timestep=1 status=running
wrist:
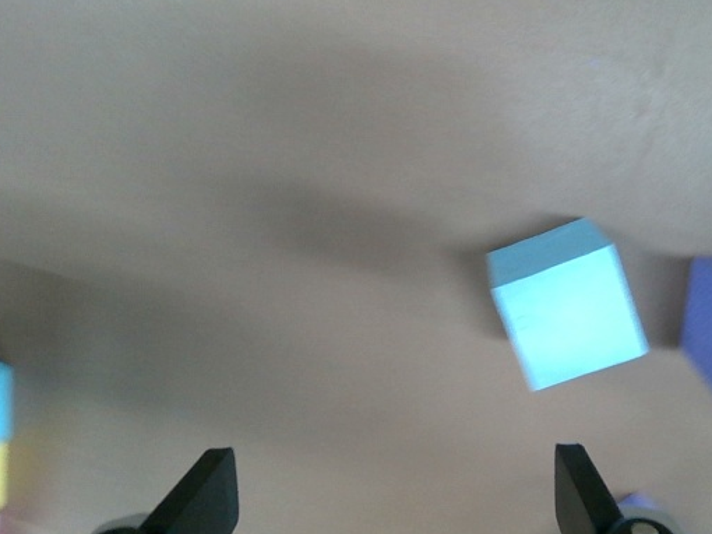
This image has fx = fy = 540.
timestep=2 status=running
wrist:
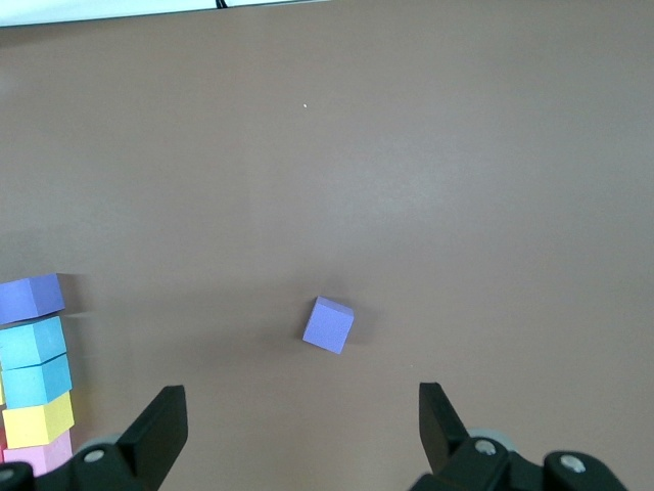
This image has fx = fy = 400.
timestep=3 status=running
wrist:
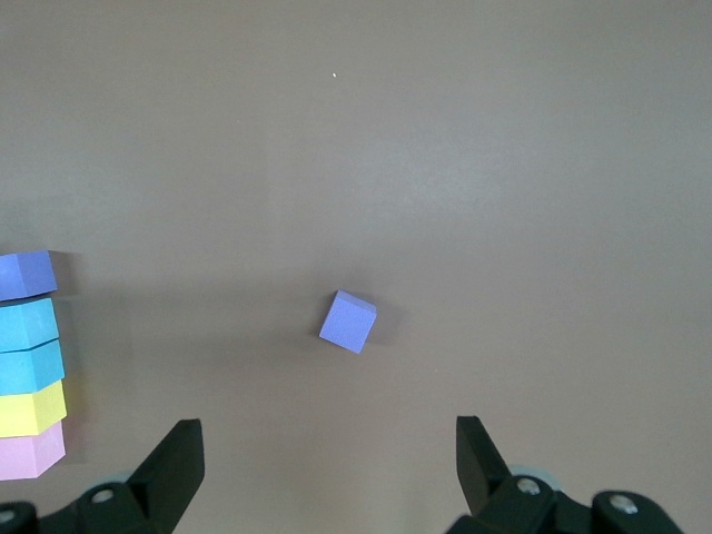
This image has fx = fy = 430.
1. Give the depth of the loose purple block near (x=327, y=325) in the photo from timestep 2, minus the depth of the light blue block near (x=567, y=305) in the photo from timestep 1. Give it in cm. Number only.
31.9
